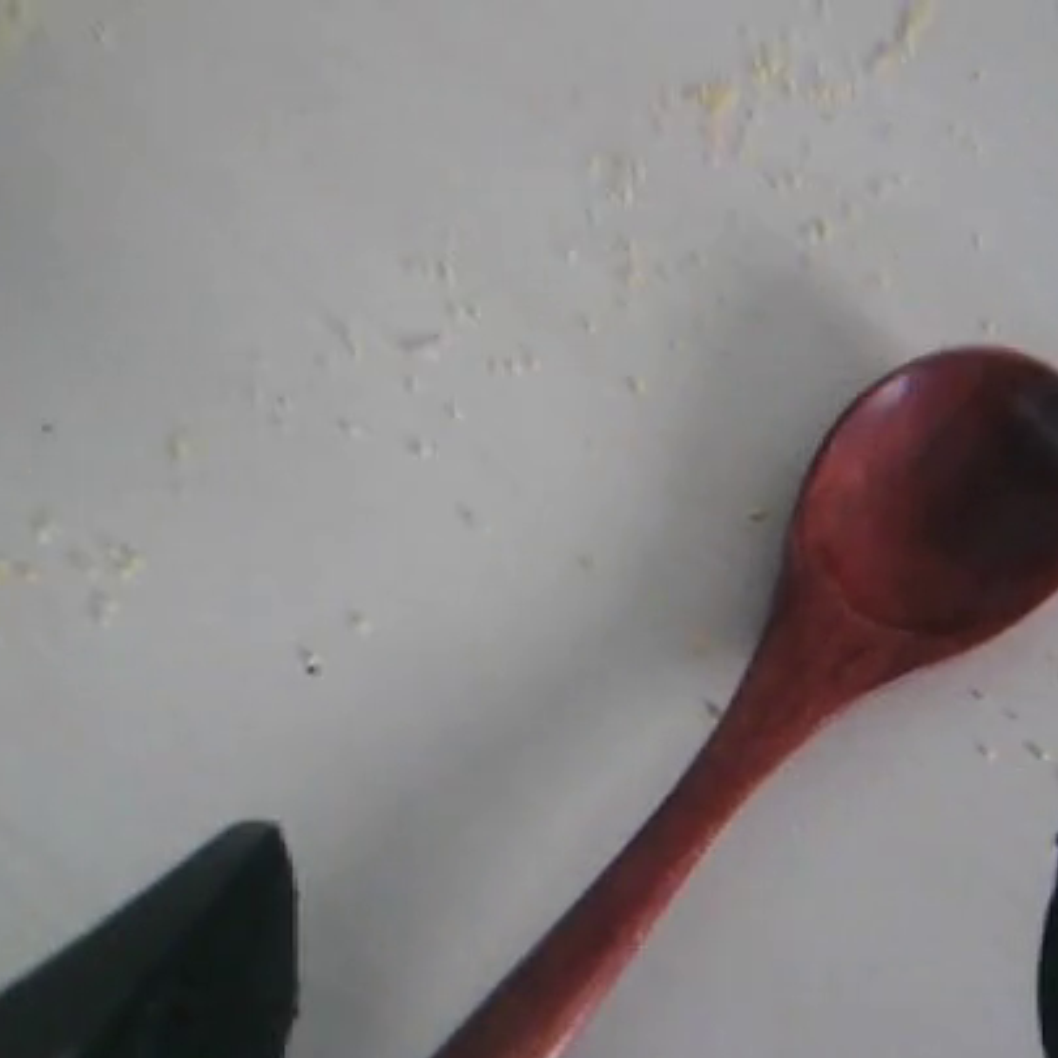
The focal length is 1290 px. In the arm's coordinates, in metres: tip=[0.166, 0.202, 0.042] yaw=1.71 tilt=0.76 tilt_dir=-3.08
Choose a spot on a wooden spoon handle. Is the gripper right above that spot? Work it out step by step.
Wooden spoon handle: pixel (596, 944)
Where the gripper would land: (637, 971)
Offset right in the picture ≈ -0.006 m
Offset up in the picture ≈ 0.003 m
Picture right, in the arm's axes = (cos(yaw), sin(yaw)) = (cos(1.71), sin(1.71)) = (-0.139, 0.990)
Picture up, in the arm's axes = (-sin(yaw), cos(yaw)) = (-0.990, -0.139)
Move = offset right × picture right + offset up × picture up = -0.006 × (-0.139, 0.990) + 0.003 × (-0.990, -0.139) = (-0.002, -0.006) m
New position = tip + move = (0.166, 0.202) + (-0.002, -0.006) = (0.164, 0.196) m
Distance to move = √((-0.002)² + (-0.006)²) = 0.006 m
Lined up (within 0.02 m)? 0.006 < 0.02, so yes
